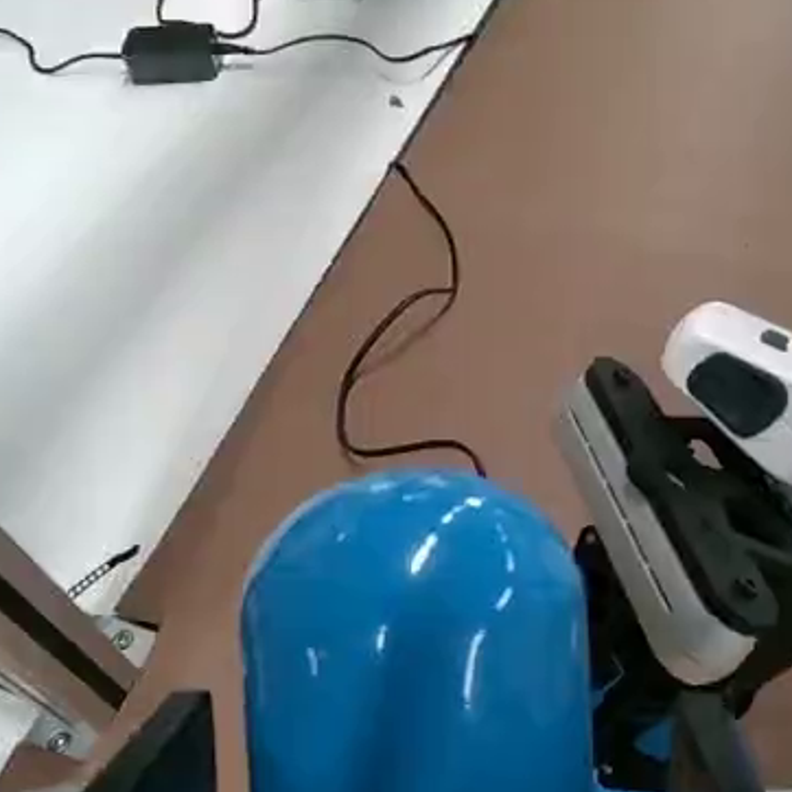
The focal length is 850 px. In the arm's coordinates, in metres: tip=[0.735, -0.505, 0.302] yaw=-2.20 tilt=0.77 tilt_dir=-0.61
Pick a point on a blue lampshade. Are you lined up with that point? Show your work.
Blue lampshade: at (418, 709)
Spot straight below the gripper: (446, 711)
Offset right in the image ≈ -0.001 m
Offset up in the image ≈ -0.013 m
Image right, in the arm's axes = (cos(yaw), sin(yaw)) = (cos(-2.20), sin(-2.20)) = (-0.589, -0.808)
Image up, in the arm's axes = (-sin(yaw), cos(yaw)) = (0.808, -0.589)
Move = offset right · image right + offset up · image up = -0.001 · (-0.589, -0.808) + (-0.013) · (0.808, -0.589) = (-0.010, 0.008) m
New position = tip + move = (0.735, -0.505) + (-0.010, 0.008) = (0.725, -0.497) m
Length of the move = √((-0.010)² + 0.008²) = 0.013 m
Lined up (within 0.02 m)? 0.013 < 0.02, so yes
